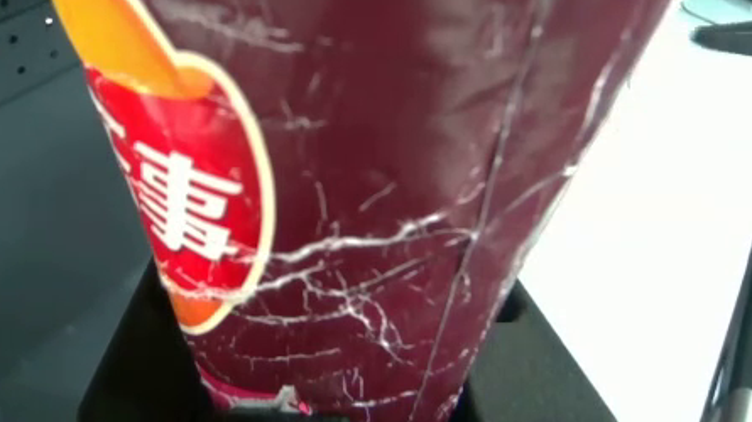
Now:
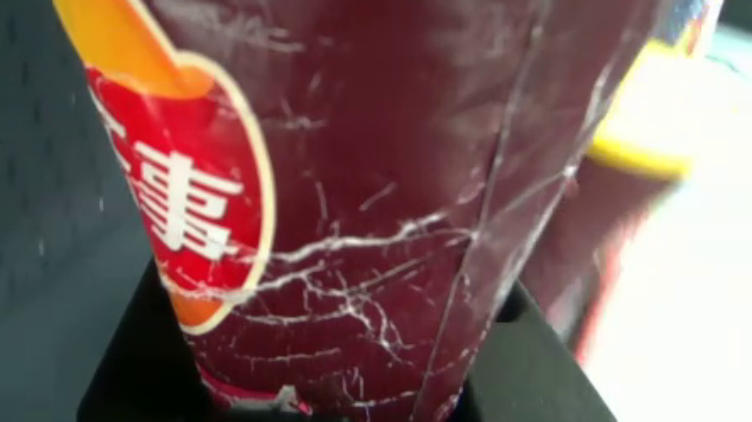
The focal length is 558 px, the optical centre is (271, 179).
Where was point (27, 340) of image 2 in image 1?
[4, 147]
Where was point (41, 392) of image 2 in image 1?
[15, 191]
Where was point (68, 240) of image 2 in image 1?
[49, 63]
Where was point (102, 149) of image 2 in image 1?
out of view
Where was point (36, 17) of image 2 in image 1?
out of view
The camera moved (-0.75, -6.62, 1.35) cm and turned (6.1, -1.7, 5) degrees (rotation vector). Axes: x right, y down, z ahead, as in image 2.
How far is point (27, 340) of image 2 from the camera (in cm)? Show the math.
Match in image 1: (4, 147)
Lens distortion: small
With the camera's turn undone = (4, 147) rotated by (-6.1, 1.7, -5) degrees = (24, 229)
Shift in y = 229 - 340 = -111 px
Pixels from centre = 229 - 179 = 50 px
Depth = (focal length * move down - pixels from centre * move ahead) / shift = (558 * (-6.62) - 50 * 1.35) / (-111) = (-3693.96 - 67.5) / (-111) = -3761.46 / (-111) = 33.9 cm
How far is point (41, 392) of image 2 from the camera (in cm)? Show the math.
Match in image 1: (15, 191)
Lens distortion: small
With the camera's turn undone = (15, 191) rotated by (-6.1, 1.7, -5) degrees = (37, 272)
Shift in y = 272 - 392 = -120 px
Pixels from centre = 272 - 179 = 93 px
Depth = (focal length * move down - pixels from centre * move ahead) / shift = (558 * (-6.62) - 93 * 1.35) / (-120) = (-3693.96 - 125.55) / (-120) = -3819.51 / (-120) = 31.8 cm
